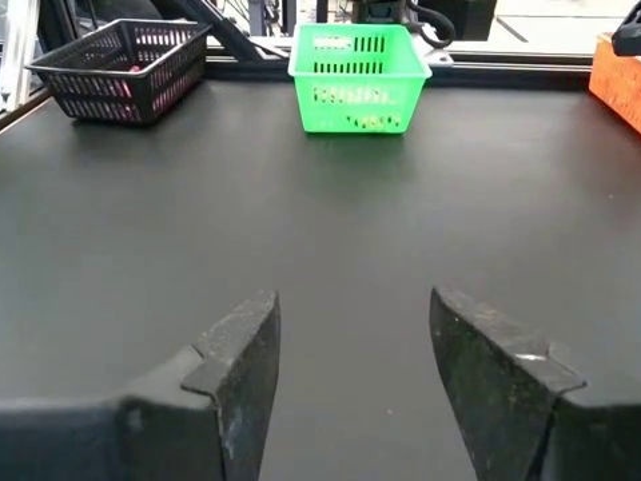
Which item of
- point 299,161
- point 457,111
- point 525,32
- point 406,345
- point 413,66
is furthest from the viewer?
point 525,32

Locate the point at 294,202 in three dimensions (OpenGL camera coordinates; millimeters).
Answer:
(-18, 26, -298)

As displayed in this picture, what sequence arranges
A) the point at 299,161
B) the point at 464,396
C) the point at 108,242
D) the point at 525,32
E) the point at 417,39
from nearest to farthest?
the point at 464,396
the point at 108,242
the point at 299,161
the point at 417,39
the point at 525,32

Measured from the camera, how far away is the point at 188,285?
0.23m

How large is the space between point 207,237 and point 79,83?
208 mm

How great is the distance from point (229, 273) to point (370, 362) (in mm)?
95

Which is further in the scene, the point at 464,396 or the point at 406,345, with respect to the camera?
the point at 406,345

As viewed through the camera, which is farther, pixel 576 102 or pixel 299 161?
pixel 576 102

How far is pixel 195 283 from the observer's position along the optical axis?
0.773ft

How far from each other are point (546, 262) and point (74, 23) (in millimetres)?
527

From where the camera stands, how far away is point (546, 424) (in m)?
0.06

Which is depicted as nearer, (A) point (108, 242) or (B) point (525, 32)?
(A) point (108, 242)

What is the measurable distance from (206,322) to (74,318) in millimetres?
68

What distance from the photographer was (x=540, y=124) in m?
0.40

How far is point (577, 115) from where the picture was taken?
419 mm

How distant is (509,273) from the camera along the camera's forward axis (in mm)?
243

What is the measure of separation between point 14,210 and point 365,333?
0.25m

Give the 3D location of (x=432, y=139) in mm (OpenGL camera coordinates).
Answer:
(97, 87, -376)

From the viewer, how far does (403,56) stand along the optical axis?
41.9cm

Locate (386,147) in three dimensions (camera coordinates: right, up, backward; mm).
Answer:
(55, 78, -365)

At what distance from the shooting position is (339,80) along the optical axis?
0.34m

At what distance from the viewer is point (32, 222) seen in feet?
0.92

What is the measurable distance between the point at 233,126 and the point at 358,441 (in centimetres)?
30.8
